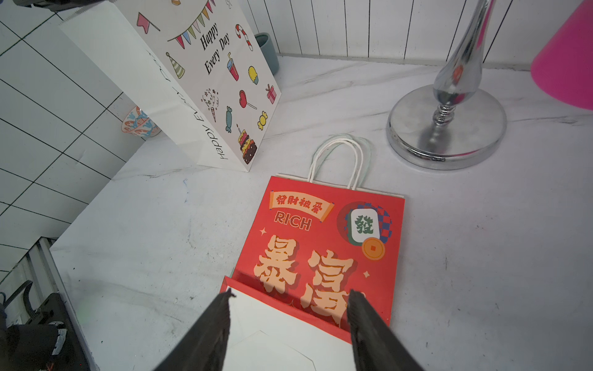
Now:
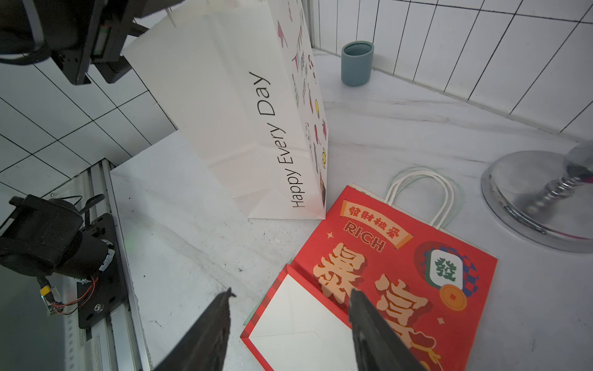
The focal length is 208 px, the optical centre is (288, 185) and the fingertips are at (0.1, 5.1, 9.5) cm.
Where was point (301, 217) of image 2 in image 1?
[238, 223]
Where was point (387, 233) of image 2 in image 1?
[312, 210]
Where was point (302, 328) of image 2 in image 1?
[252, 331]
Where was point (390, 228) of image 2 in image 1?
[314, 204]
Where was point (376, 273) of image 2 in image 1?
[307, 252]
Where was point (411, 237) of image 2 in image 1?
[333, 205]
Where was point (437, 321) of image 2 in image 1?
[364, 275]
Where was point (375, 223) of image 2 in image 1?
[300, 204]
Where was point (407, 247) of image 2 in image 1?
[330, 216]
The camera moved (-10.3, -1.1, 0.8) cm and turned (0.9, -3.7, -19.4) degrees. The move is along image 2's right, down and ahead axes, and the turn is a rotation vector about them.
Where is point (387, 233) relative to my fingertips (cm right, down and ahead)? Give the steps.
Same point in image 1: (312, 210)
Lens distortion: small
Without the rotation = (312, 210) rotated by (-0.9, 3.7, 19.4) degrees = (315, 222)
Disparity in x = 315 - 387 = -72 px
Pixels from centre = 315 - 288 = 27 px
Depth = (focal length * move right - pixels from centre * move ahead) / disparity = (208 * (-10.3) - 27 * 0.8) / (-72) = (-2142.4 - 21.6) / (-72) = -2164 / (-72) = 30.1 cm
Right of the camera ~ 14.4 cm
Down from the camera ~ 6.5 cm
From the fingertips = (right, down, depth) - fingertips = (14.4, 6.5, 30.1) - (0.1, 5.1, 9.5) = (14.3, 1.4, 20.6) cm
Is that point where the fingertips would close? no
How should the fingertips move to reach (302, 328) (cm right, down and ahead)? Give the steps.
Same point in image 1: (252, 331)
Lens distortion: small
Without the rotation = (252, 331) rotated by (-0.9, 3.7, 19.4) degrees = (219, 315)
Disparity in x = 219 - 302 = -83 px
Pixels from centre = 219 - 288 = -69 px
Depth = (focal length * move right - pixels from centre * move ahead) / disparity = (208 * (-10.3) - (-69) * 0.8) / (-83) = (-2142.4 - (-55.2)) / (-83) = -2087.2 / (-83) = 25.1 cm
Right of the camera ~ 1.8 cm
Down from the camera ~ 16.1 cm
From the fingertips = (right, down, depth) - fingertips = (1.8, 16.1, 25.1) - (0.1, 5.1, 9.5) = (1.7, 11.0, 15.6) cm
Is that point where the fingertips would close? no
